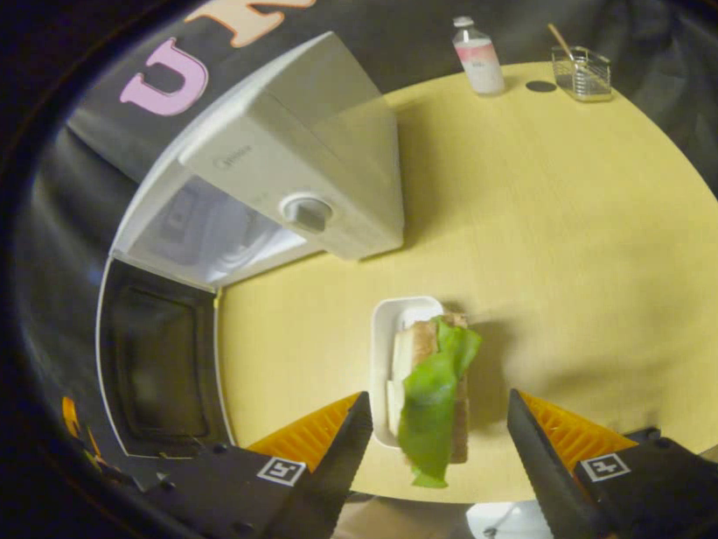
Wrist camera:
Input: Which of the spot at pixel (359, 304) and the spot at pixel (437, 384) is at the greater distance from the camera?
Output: The spot at pixel (359, 304).
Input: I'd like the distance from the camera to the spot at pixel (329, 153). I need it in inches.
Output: Around 8.0 inches.
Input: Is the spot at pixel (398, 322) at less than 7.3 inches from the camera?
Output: No.
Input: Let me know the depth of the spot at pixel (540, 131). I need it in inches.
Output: Around 11.0 inches.
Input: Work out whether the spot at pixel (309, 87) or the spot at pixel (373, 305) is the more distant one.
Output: The spot at pixel (373, 305).
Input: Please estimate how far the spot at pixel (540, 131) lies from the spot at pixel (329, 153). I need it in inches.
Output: Around 11.6 inches.
